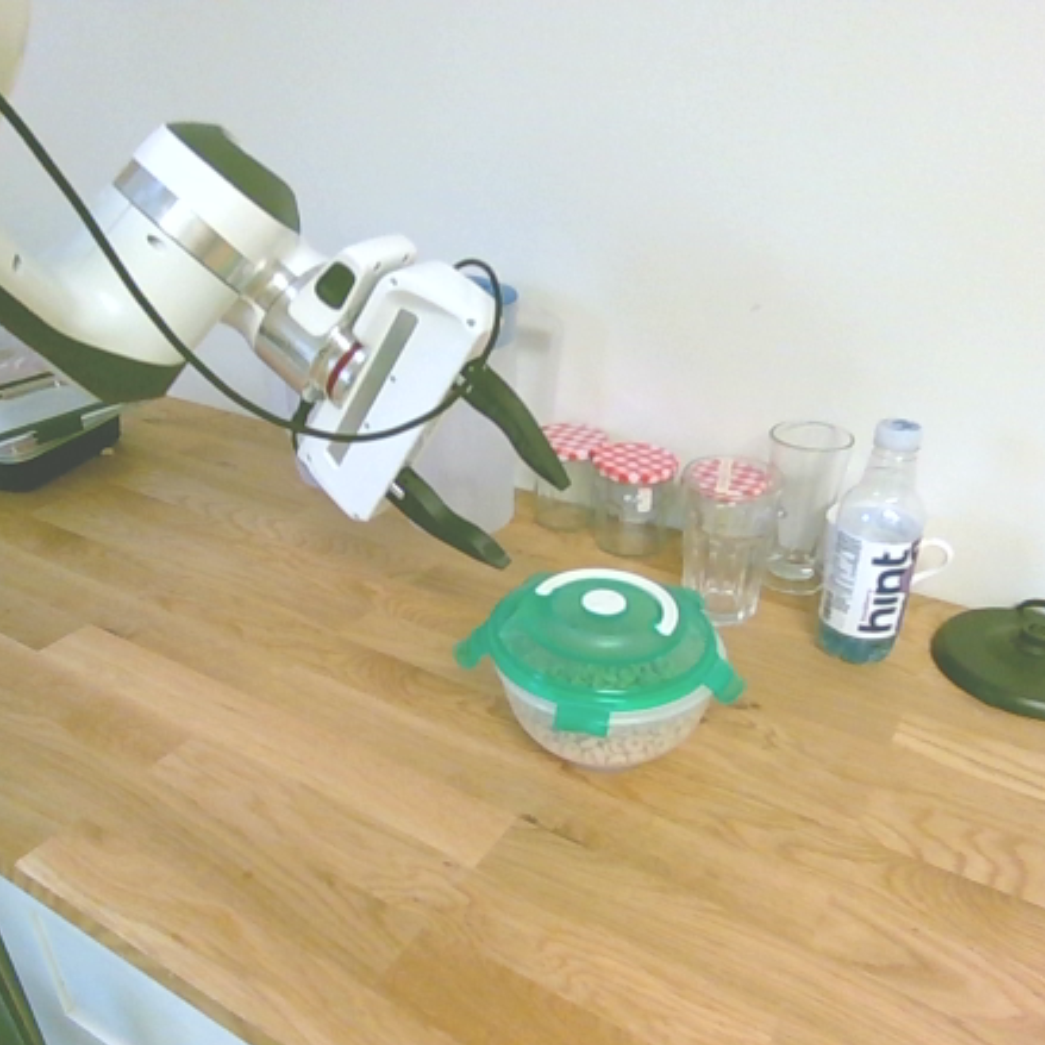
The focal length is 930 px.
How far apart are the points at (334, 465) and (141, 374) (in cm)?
15.8
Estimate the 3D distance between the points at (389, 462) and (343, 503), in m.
0.060
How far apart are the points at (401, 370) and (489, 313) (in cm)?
7.1
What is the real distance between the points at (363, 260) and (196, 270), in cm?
10.0
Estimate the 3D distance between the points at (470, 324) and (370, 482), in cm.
15.2
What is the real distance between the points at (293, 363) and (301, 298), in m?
0.043
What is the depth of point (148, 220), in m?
0.530
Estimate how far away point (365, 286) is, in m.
0.594
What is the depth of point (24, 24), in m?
0.369
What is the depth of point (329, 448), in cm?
68.4
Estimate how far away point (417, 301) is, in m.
0.586
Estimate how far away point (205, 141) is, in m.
0.531
